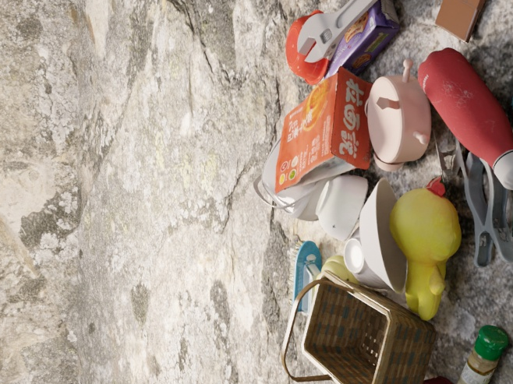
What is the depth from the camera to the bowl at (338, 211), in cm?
120.0
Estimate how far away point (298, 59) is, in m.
1.226
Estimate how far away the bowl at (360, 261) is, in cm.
117.6
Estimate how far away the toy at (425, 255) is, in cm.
104.2
